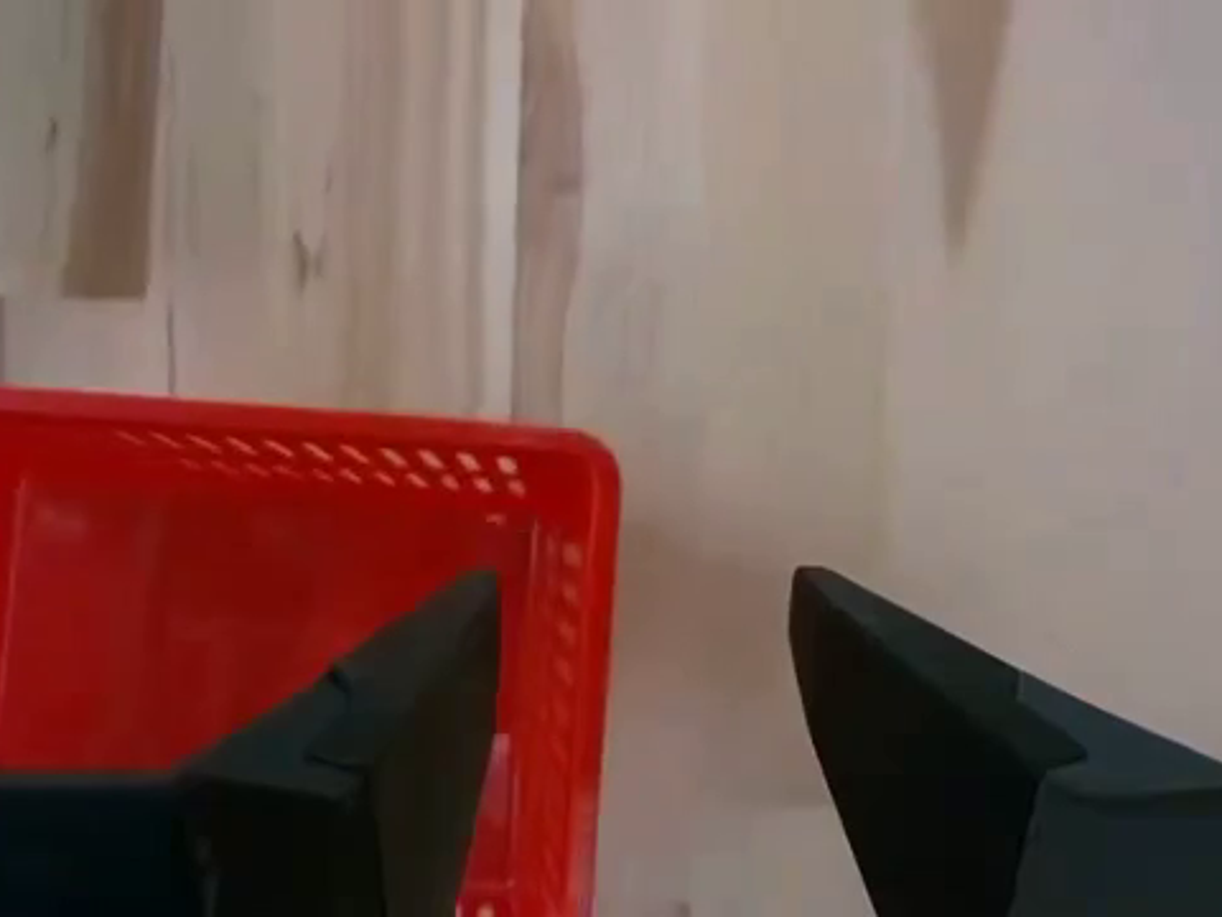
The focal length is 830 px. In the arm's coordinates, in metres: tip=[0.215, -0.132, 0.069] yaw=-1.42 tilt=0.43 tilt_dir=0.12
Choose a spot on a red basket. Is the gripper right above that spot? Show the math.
Red basket: pixel (82, 569)
Spot straight below the gripper: (620, 573)
Offset right in the image ≈ -0.131 m
Offset up in the image ≈ 0.002 m
Image right, in the arm's axes = (cos(yaw), sin(yaw)) = (cos(-1.42), sin(-1.42)) = (0.150, -0.989)
Image up, in the arm's axes = (-sin(yaw), cos(yaw)) = (0.989, 0.150)
Move = offset right * image right + offset up * image up = -0.131 * (0.150, -0.989) + 0.002 * (0.989, 0.150) = (-0.018, 0.130) m
New position = tip + move = (0.215, -0.132) + (-0.018, 0.130) = (0.197, -0.002) m
Distance to move = sqrt((-0.018)^2 + 0.130^2) = 0.131 m
Lined up (within 0.02 m)? 0.131 >= 0.02, so no
